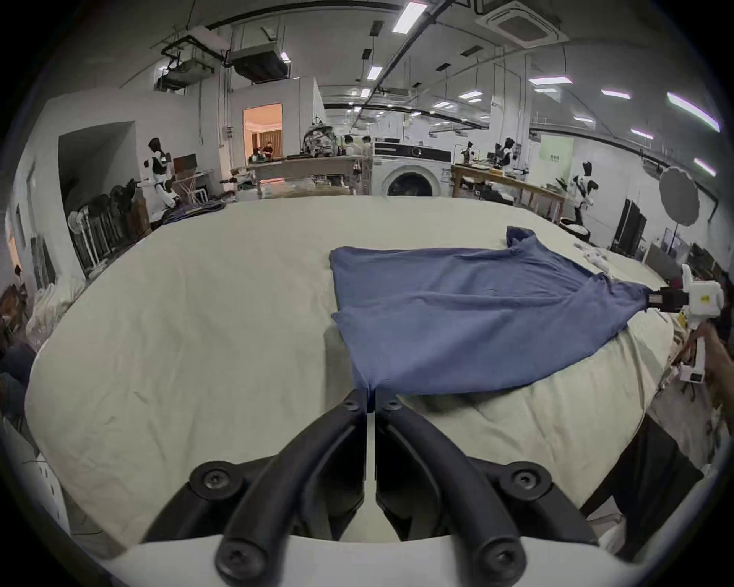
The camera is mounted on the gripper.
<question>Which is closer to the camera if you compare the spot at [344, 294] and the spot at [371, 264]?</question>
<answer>The spot at [344, 294]</answer>
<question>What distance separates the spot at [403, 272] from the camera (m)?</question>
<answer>Approximately 0.366 metres</answer>
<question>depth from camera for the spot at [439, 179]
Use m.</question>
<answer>Approximately 1.406 metres</answer>
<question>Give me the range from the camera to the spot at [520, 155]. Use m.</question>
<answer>Approximately 4.594 metres</answer>
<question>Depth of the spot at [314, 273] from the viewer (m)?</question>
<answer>Approximately 0.358 metres</answer>
